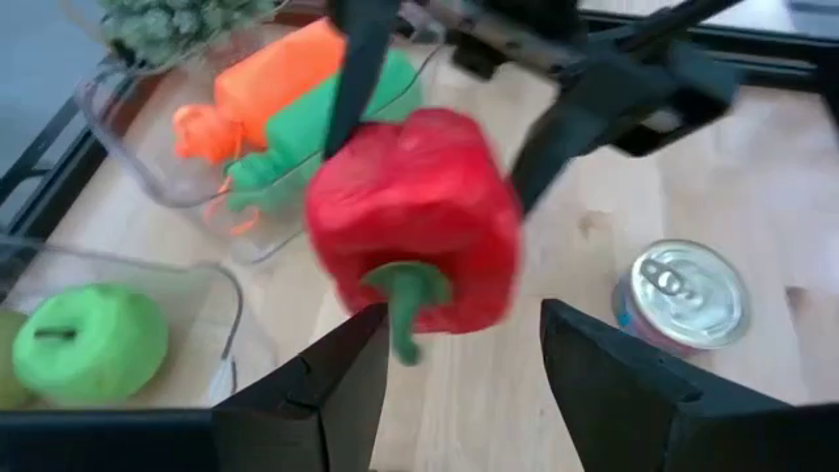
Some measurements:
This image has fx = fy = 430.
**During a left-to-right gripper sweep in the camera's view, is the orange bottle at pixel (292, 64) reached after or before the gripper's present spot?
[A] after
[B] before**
B

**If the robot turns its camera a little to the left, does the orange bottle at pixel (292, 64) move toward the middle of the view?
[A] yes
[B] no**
A

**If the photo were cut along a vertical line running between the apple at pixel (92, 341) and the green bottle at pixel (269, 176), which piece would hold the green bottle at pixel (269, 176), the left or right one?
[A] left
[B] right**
B

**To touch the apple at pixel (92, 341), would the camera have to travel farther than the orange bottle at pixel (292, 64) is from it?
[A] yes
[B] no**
B

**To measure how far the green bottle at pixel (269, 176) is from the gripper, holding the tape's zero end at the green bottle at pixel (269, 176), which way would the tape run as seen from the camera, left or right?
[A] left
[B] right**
B

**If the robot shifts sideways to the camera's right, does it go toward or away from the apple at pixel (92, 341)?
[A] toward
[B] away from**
B

